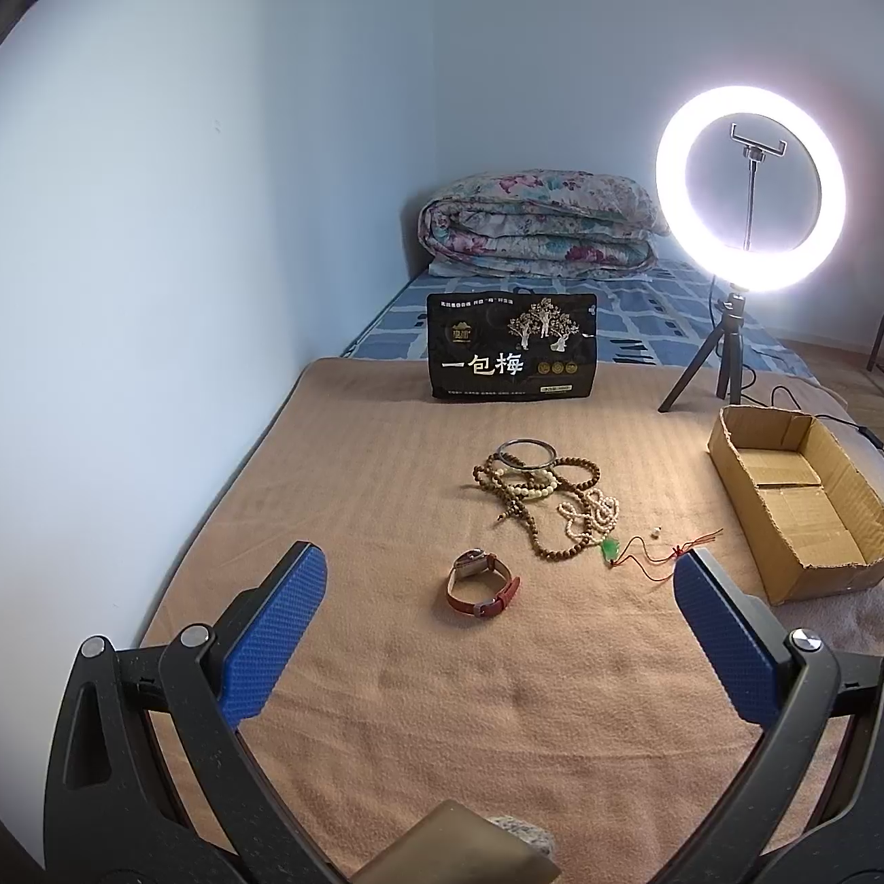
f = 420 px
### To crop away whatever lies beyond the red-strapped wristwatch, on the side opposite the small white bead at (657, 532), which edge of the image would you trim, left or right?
left

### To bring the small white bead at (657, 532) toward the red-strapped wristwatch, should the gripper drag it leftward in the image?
yes

